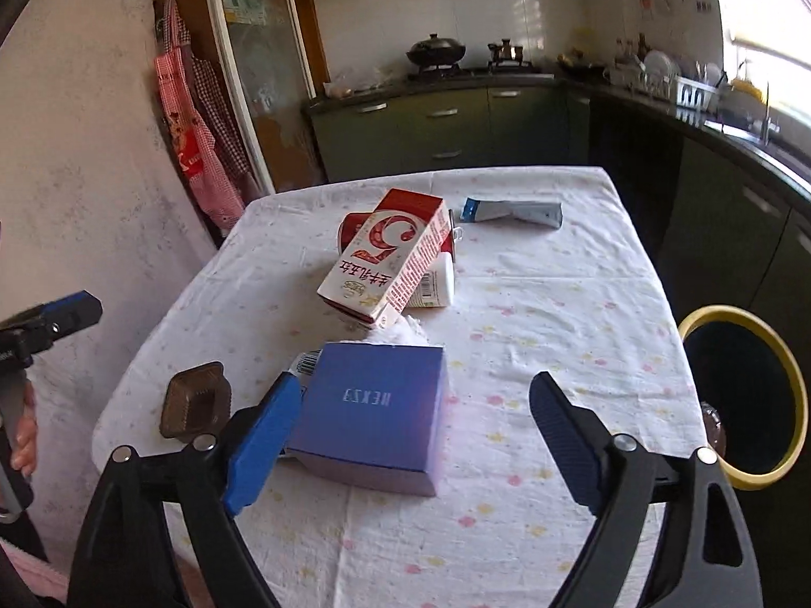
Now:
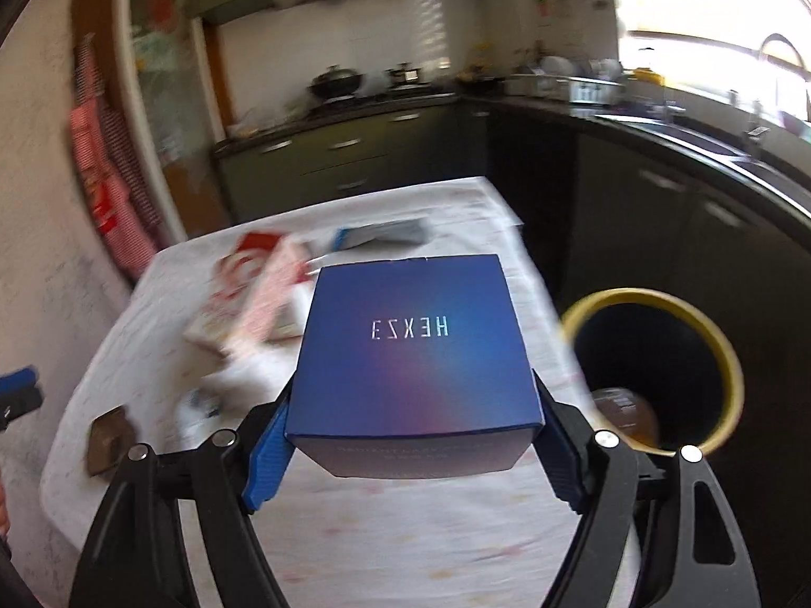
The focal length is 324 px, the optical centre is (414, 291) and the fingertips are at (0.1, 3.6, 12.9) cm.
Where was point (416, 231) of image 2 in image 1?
[551, 214]
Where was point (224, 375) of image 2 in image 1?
[369, 343]
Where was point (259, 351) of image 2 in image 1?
[400, 320]
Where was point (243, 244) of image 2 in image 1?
[385, 203]
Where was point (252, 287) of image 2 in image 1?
[405, 251]
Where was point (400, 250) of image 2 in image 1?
[533, 231]
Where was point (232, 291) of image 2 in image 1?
[379, 253]
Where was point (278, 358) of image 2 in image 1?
[415, 329]
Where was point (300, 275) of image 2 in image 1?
[447, 243]
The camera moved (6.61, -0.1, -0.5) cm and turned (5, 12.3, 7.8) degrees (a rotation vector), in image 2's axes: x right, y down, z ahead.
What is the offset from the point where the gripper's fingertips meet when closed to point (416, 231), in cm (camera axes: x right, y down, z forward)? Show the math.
In image 1: (551, 214)
Lens distortion: too large to triangulate
Estimated depth ~ 37.3 cm
Right of the camera ~ 0.2 cm
Down from the camera ~ -7.1 cm
Offset = (right, down, depth) - fingertips = (0.2, -7.1, 37.3) - (0.1, 3.6, 12.9) = (0.1, -10.7, 24.4) cm
Between the fingers? no
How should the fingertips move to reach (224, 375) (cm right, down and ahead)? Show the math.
In image 1: (369, 343)
Lens distortion: too large to triangulate
Estimated depth ~ 19.5 cm
Right of the camera ~ -13.5 cm
Down from the camera ~ 5.9 cm
Offset = (right, down, depth) - fingertips = (-13.5, 5.9, 19.5) - (0.1, 3.6, 12.9) = (-13.6, 2.3, 6.6) cm
Between the fingers? no
